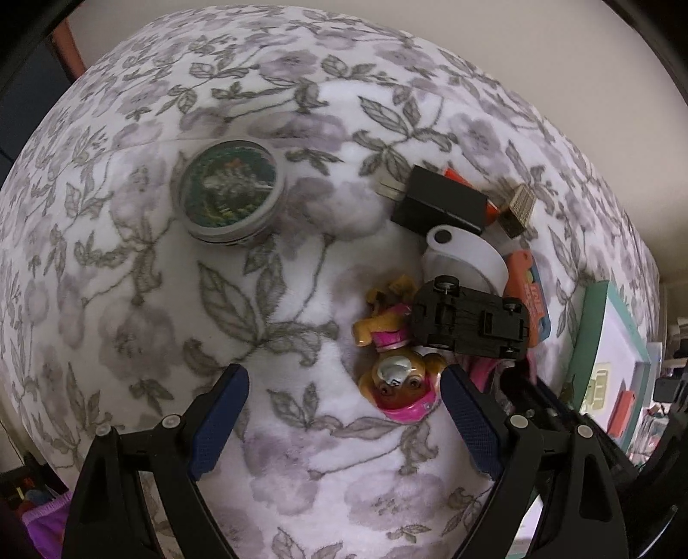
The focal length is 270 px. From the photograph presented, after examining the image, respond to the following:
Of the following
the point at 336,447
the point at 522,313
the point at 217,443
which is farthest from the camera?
the point at 336,447

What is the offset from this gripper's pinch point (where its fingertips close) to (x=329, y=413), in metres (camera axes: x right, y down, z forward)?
(-0.008, 0.035, 0.016)

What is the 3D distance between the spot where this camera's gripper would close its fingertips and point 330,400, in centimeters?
3.3

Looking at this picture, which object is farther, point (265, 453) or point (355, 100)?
point (355, 100)

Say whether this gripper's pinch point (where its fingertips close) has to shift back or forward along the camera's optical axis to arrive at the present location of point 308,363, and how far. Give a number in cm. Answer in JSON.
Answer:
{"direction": "forward", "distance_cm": 2.0}

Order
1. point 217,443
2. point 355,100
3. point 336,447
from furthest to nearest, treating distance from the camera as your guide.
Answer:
point 355,100 → point 336,447 → point 217,443

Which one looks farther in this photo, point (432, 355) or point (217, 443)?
point (432, 355)

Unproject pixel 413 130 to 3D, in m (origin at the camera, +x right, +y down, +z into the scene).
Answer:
(0.060, -0.140, 0.188)

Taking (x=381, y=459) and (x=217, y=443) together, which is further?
(x=381, y=459)

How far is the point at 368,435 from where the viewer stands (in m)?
0.147

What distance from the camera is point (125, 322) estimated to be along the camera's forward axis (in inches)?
5.36

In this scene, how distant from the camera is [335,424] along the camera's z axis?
0.146m

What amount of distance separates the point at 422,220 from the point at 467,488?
0.201 meters

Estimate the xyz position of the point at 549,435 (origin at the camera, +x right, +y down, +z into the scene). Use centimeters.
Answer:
(6.9, 4.7, 5.9)

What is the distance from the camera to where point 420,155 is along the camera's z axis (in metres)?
0.184

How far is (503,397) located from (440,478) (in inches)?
3.01

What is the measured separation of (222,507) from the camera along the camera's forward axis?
12.5cm

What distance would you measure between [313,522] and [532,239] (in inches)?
11.17

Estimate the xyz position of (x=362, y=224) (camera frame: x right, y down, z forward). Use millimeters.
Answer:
(13, -46, 167)

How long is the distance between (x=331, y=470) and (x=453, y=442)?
86 mm

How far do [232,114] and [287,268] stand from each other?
0.149 m

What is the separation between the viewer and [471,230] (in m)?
0.137

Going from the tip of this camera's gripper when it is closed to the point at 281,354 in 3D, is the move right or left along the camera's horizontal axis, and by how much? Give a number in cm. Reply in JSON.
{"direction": "left", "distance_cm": 3.5}

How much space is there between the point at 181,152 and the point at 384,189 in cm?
16.0

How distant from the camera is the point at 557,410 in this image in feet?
0.342

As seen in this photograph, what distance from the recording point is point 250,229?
13.4 centimetres

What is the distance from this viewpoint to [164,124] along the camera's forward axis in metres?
0.162
